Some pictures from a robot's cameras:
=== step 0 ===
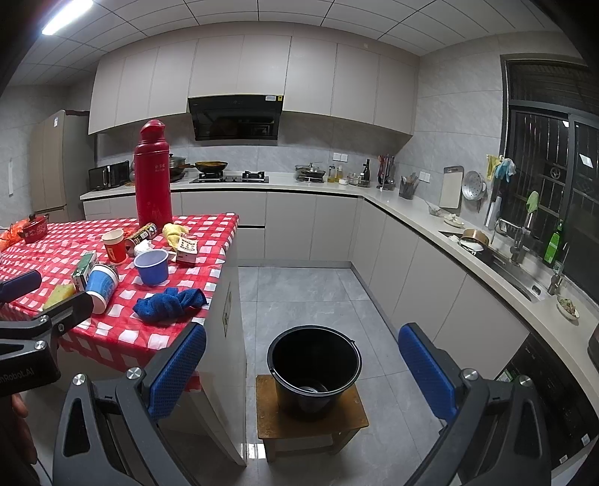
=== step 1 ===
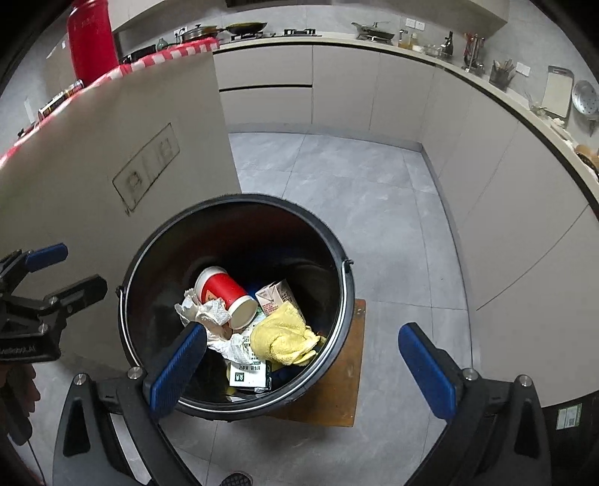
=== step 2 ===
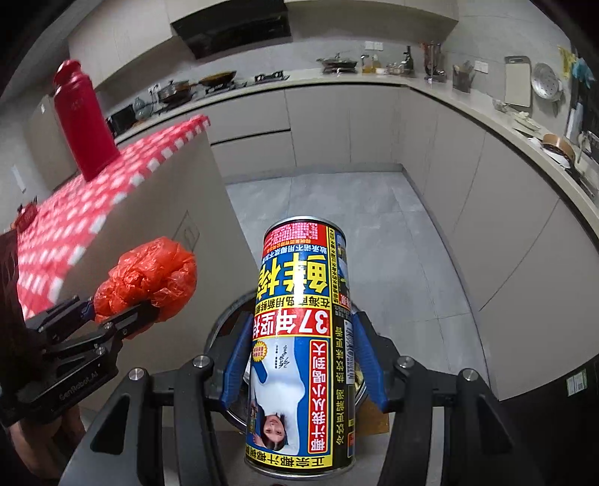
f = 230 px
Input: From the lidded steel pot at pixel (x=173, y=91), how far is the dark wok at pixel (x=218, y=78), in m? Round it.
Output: 0.4
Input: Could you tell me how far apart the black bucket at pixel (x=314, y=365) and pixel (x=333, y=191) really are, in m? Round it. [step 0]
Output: 1.6
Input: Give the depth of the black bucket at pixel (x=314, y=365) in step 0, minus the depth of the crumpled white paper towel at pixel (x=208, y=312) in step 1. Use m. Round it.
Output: 0.4
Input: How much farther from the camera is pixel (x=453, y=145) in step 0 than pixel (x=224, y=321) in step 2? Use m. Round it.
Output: 1.1
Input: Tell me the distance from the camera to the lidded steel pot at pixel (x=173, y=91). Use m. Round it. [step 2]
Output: 1.3
